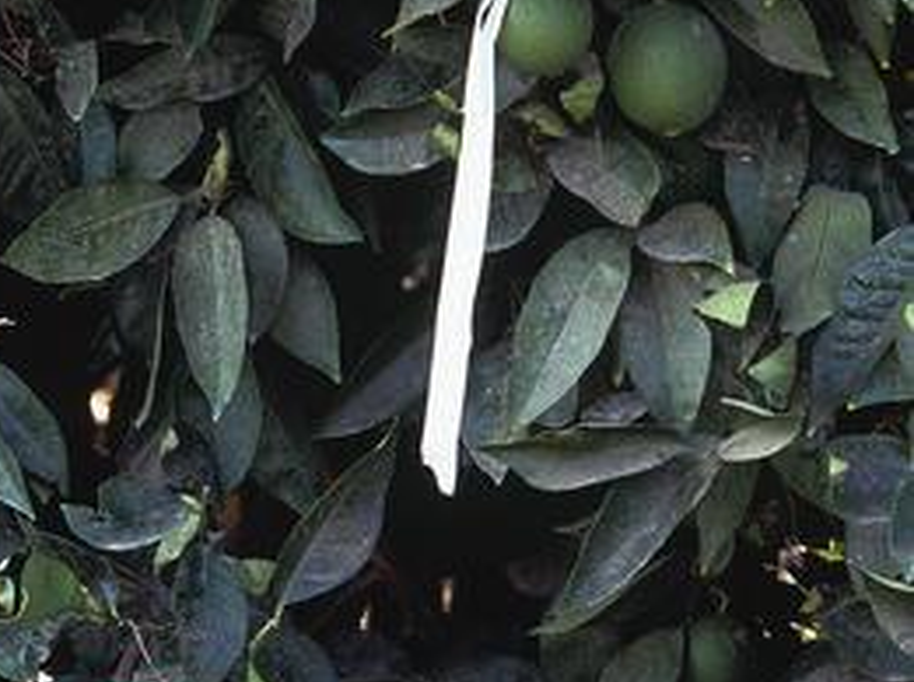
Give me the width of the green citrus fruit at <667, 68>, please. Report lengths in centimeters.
Around 5.7 cm across.
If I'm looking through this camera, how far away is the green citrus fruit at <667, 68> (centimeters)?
I'd estimate 149.1 cm.
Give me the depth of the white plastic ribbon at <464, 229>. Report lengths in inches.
Maybe 56.6 in.
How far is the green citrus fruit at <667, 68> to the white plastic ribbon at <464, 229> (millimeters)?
Roughly 123 mm.
